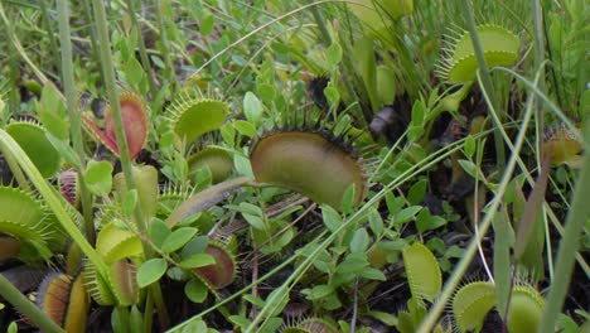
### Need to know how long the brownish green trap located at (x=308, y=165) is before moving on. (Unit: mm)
31

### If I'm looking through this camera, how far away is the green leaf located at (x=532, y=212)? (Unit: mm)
245

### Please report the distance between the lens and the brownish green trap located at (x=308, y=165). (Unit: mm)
308

